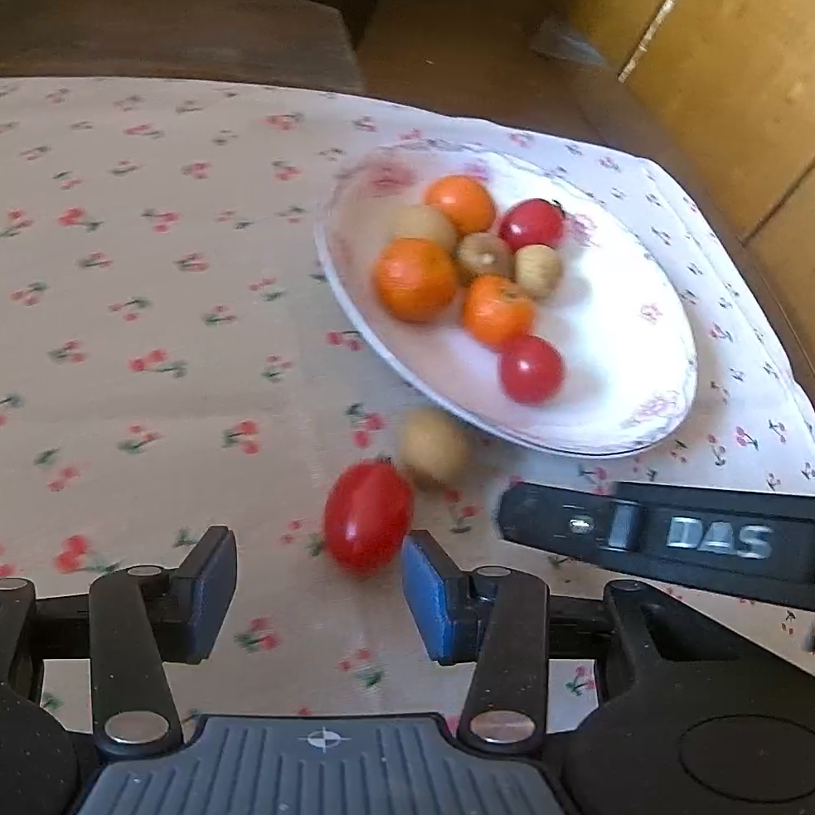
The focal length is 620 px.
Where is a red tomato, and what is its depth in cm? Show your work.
Location: (368, 507)
Edge pixels: (342, 565), (392, 465)
Apparent size = sqrt((392 - 342)^2 + (565 - 465)^2) = 112 px
Actual size ≈ 3.5 cm
Distance = focal length * actual size / apparent size = 620 * 3.5 / 112 = 19.4 cm
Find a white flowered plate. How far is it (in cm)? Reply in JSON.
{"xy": [617, 324], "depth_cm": 28.5}
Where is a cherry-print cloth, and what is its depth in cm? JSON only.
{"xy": [36, 328], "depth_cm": 21.4}
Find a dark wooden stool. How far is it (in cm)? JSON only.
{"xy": [36, 28], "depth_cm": 33.3}
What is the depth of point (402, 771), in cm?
5.4
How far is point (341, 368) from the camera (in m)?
0.242
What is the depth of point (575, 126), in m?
1.002
